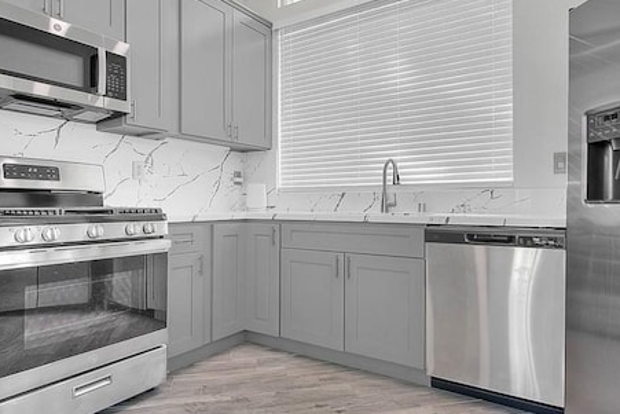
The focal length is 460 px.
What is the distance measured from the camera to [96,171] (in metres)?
2.83

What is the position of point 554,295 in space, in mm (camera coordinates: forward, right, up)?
(2092, 1133, -404)

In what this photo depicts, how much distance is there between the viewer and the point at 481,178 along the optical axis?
9.49 feet

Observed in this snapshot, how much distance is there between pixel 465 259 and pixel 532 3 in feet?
5.28

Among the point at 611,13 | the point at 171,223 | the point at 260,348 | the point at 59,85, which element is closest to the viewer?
the point at 611,13

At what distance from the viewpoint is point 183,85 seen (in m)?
3.03

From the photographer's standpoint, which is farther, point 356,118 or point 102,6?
point 356,118

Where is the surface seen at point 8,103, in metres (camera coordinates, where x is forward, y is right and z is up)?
(2.34, -1.52, 0.52)

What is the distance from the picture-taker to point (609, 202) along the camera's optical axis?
1.74m

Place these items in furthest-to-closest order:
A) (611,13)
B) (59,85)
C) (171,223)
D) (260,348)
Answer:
(260,348) → (171,223) → (59,85) → (611,13)

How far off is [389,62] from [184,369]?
2.48 meters

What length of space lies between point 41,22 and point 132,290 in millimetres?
1400

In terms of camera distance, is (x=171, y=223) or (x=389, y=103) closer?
(x=171, y=223)

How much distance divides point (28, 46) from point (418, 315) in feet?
7.94

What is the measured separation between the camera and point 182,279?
9.38 ft

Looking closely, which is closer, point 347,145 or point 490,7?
point 490,7

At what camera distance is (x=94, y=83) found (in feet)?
8.10

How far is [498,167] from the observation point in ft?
9.31

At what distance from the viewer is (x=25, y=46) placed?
2.20 metres

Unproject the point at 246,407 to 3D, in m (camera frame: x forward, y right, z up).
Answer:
(2.33, -0.31, -0.99)

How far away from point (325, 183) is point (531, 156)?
5.09 feet

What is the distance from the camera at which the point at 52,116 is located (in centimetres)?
262

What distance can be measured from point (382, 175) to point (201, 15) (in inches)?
66.4
